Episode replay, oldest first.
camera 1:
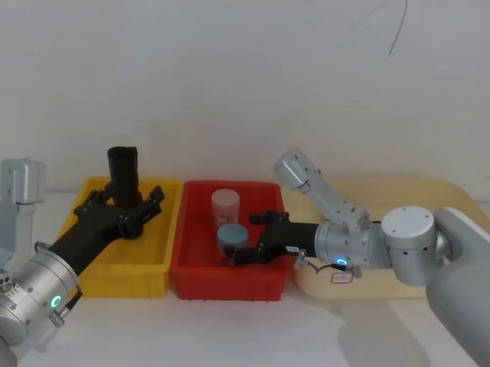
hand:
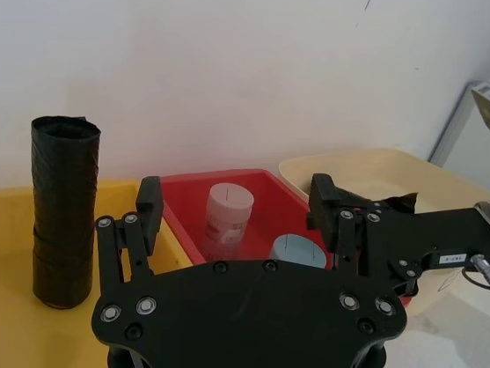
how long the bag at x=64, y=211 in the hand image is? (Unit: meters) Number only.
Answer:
0.167
